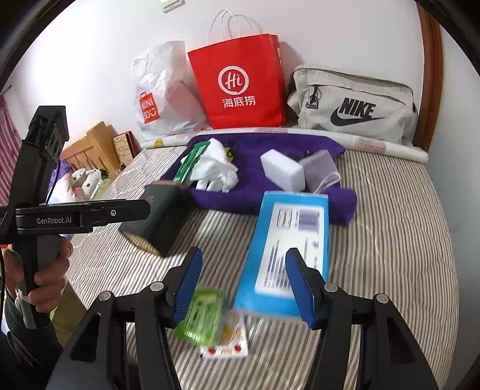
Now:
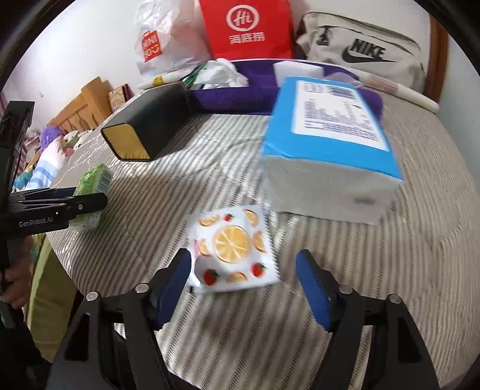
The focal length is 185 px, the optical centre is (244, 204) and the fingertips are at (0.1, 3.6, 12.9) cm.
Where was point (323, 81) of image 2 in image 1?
[299, 198]
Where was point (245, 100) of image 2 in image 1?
[234, 206]
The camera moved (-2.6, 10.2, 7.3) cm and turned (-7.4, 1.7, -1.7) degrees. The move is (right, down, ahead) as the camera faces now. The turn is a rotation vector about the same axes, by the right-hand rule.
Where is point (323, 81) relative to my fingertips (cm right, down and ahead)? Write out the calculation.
Match in image 1: (299, 198)
Lens distortion: too large to triangulate
Depth ~ 15.9 cm
Right of the camera ~ 8.9 cm
Down from the camera ~ -13.7 cm
Offset = (right, down, depth) - fingertips = (8.9, -13.7, 15.9) - (0.1, 3.6, 12.9) = (8.8, -17.3, 3.0) cm
Would closing now pinch that exact spot? no
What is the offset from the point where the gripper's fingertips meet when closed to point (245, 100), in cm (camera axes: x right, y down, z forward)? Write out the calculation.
Match in image 1: (234, 206)
Lens distortion: too large to triangulate
Depth ~ 22.2 cm
Right of the camera ~ 0.2 cm
Down from the camera ~ -13.9 cm
Offset = (right, down, depth) - fingertips = (0.2, -13.9, 22.2) - (0.1, 3.6, 12.9) = (0.1, -17.5, 9.3) cm
Would closing now pinch that exact spot? no
